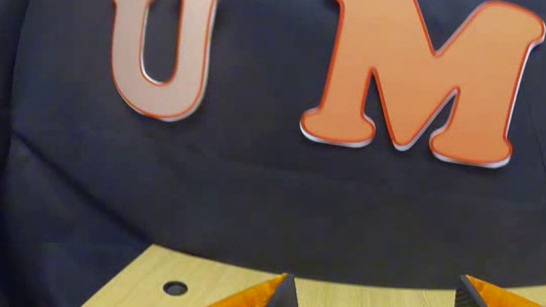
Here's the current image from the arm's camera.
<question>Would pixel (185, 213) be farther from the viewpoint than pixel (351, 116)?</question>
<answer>yes</answer>
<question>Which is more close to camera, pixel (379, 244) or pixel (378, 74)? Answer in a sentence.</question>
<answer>That's pixel (378, 74).</answer>
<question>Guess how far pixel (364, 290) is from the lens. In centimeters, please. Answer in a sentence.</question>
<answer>I'd say 55.5 cm.</answer>
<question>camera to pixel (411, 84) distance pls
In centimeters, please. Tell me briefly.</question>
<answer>About 40.1 cm.</answer>
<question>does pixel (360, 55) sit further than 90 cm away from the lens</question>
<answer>no</answer>
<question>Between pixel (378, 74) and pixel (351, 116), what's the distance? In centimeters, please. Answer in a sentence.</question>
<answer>They're about 8.1 cm apart.</answer>
